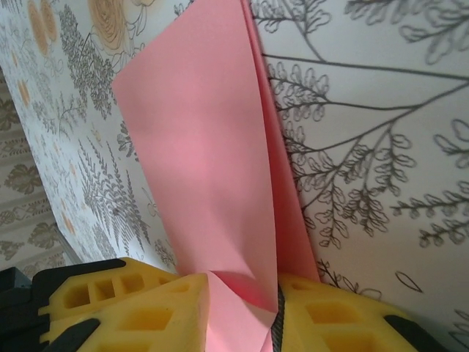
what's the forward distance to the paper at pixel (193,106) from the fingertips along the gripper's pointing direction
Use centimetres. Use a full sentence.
The approach-axis offset between the TCP and the paper at pixel (193,106) is 3.1 cm.
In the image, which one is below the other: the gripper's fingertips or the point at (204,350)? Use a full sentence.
The point at (204,350) appears below the gripper's fingertips in the image.
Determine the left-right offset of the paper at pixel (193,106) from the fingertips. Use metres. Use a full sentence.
The side offset from the fingertips to the paper at pixel (193,106) works out to 0.016 m left.
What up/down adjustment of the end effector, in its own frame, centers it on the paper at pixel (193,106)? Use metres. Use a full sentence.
The TCP, moving up or down in the gripper's frame to center on the paper at pixel (193,106), needs to go 0.051 m up.
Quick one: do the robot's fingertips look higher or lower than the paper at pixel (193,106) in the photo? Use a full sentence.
In the photo, the robot's fingertips appear lower than the paper at pixel (193,106).
